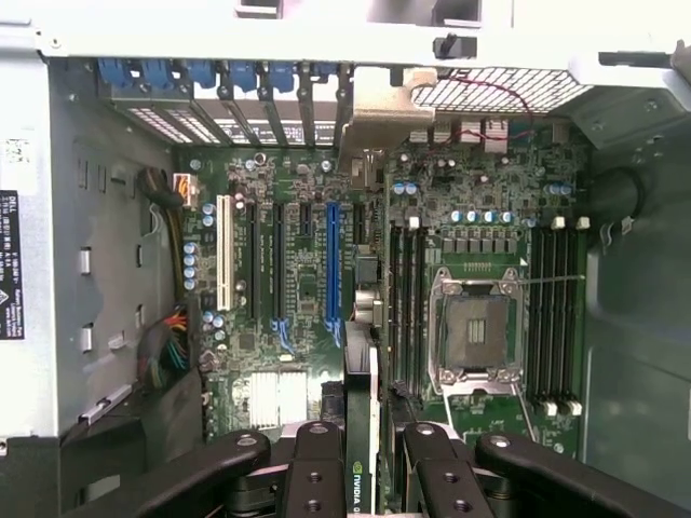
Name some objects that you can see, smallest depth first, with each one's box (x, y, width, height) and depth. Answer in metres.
multicolored wire bundle: [138, 306, 52, 84], 0.275 m
green motherboard: [177, 125, 411, 330], 0.338 m

